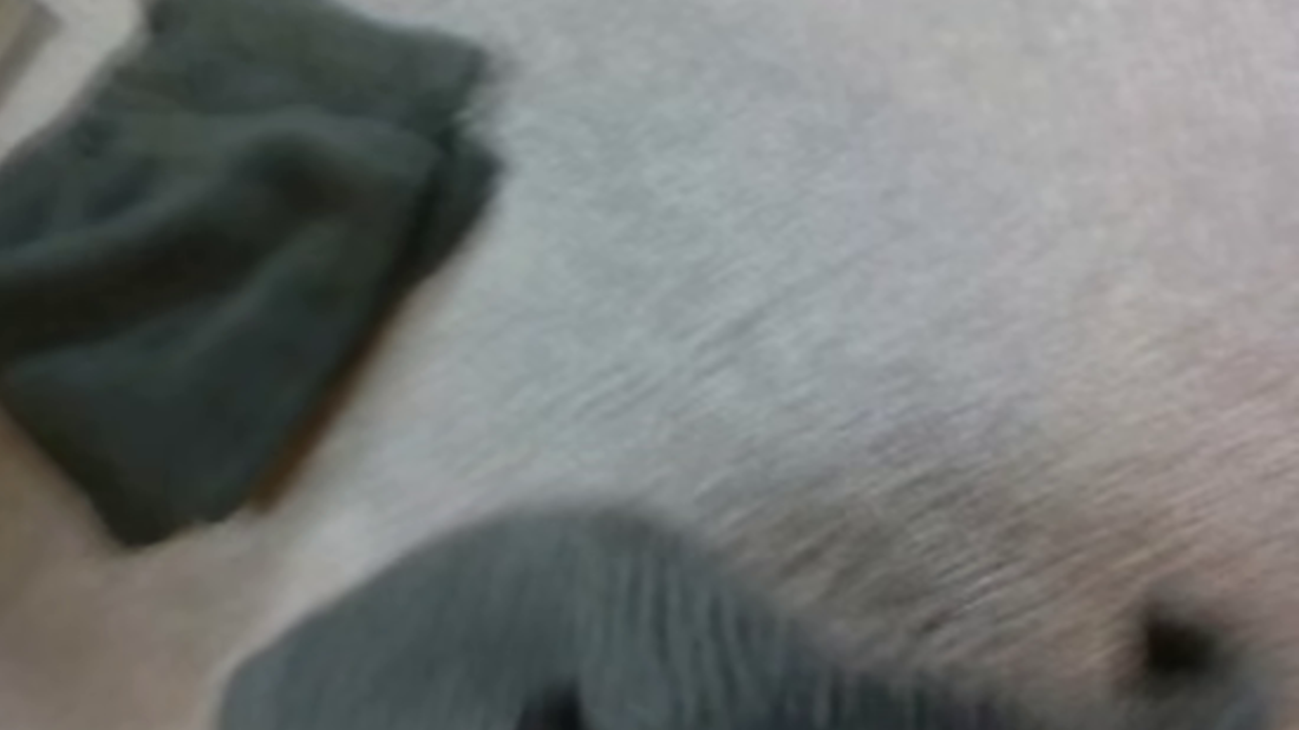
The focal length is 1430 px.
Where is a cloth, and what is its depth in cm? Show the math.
Pixel: (168, 279)
Edge pixels: (27, 430), (397, 29)
Apparent span = √((397 - 27)² + (430 - 29)²) = 546 px
Actual span ≈ 15.7 cm
Depth = focal length × actual span / apparent span = 1430 × 15.7 / 546 = 41.1 cm
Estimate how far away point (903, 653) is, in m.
0.314
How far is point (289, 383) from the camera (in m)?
0.376
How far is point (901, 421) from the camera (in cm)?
32.3
